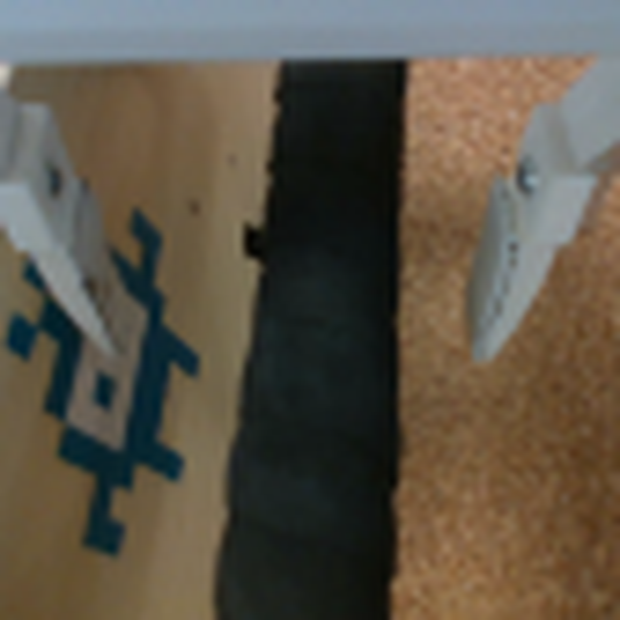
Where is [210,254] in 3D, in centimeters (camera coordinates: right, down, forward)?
(-3.4, -1.8, 24.3)

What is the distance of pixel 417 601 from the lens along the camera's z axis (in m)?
0.267

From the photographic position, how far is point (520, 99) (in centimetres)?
33.9

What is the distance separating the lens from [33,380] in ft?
0.565

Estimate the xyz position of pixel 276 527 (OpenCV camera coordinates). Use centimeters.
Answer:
(-0.7, 3.6, 13.0)

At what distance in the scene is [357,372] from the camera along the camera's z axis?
0.464 ft

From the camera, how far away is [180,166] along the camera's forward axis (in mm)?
229

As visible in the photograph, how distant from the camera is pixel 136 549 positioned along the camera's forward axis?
0.212 meters

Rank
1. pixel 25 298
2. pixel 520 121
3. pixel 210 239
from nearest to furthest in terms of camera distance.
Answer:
pixel 25 298
pixel 210 239
pixel 520 121

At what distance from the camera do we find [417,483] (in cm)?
28.0

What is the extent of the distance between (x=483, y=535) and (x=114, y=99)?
18.3 centimetres

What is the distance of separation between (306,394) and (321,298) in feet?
0.062

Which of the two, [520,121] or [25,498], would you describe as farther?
[520,121]

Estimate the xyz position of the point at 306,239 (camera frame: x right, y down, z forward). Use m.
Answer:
(-0.002, -0.014, 0.151)

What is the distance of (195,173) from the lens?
0.776 feet

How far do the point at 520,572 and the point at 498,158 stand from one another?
0.550 ft

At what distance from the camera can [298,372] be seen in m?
0.140

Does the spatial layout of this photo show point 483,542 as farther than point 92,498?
Yes

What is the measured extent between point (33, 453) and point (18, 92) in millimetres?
79

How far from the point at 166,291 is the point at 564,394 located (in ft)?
0.490

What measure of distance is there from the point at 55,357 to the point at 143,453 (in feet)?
0.154

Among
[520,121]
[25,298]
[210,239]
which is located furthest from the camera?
[520,121]

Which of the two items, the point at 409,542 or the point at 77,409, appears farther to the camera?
the point at 409,542
